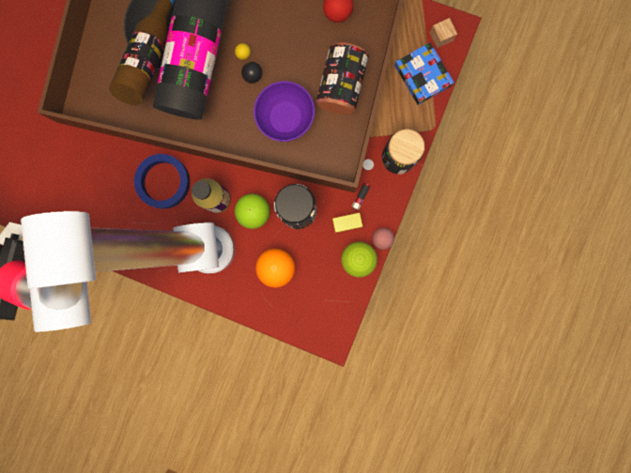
depth order the ball @ (252, 72) vs pixel (40, 365) - farther: Pixel (40, 365)
closer to camera (pixel (566, 159) vs pixel (416, 67)): Pixel (416, 67)
viewer distance to the block @ (347, 222): 1012 mm
pixel (213, 244) depth (from camera): 896 mm
